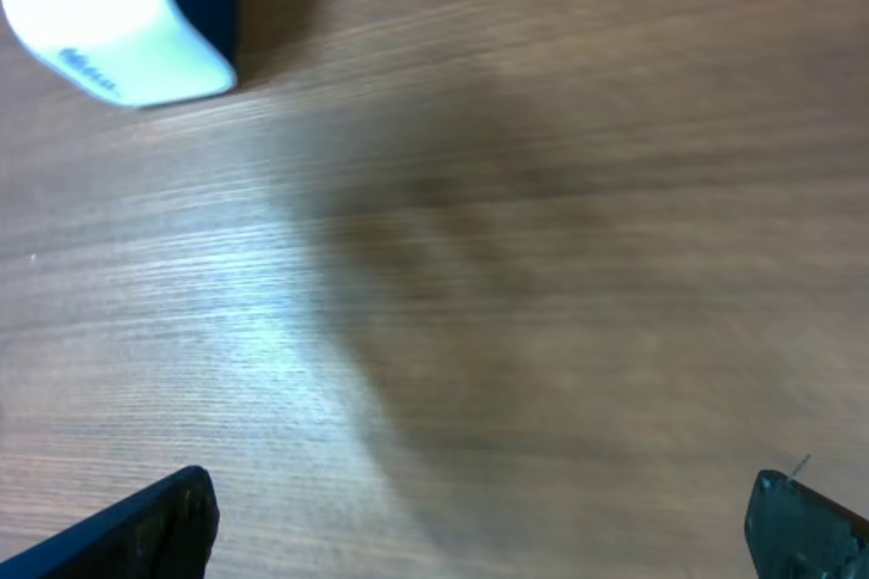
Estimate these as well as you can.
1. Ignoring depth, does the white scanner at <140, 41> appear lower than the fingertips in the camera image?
No.
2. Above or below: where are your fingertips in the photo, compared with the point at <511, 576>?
The fingertips appear above the point at <511, 576> in the photo.
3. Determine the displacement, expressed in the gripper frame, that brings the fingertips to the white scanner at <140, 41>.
The fingertips will meet the white scanner at <140, 41> after a gripper-frame move of 15.0 cm left, 7.2 cm up and 19.0 cm forward.
